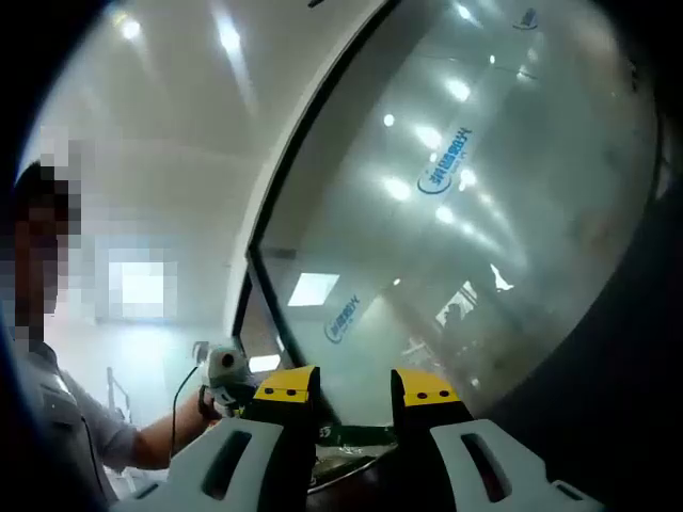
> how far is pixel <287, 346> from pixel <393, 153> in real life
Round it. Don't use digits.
One hundred one centimetres
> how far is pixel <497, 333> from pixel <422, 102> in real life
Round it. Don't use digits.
Seventy-three centimetres
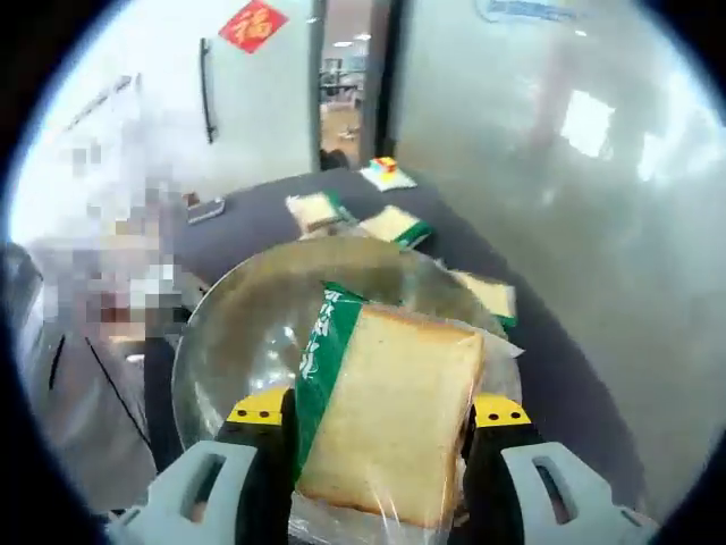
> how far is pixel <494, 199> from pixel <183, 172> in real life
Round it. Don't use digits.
One hundred ninety-nine centimetres
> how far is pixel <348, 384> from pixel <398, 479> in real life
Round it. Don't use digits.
Four centimetres
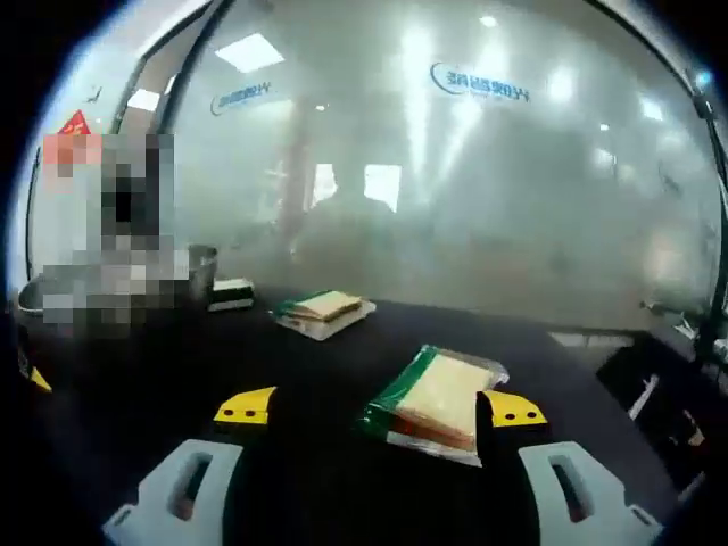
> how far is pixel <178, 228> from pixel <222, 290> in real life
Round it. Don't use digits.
Fifty centimetres
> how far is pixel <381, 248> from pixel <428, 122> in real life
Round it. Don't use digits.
Twenty-nine centimetres
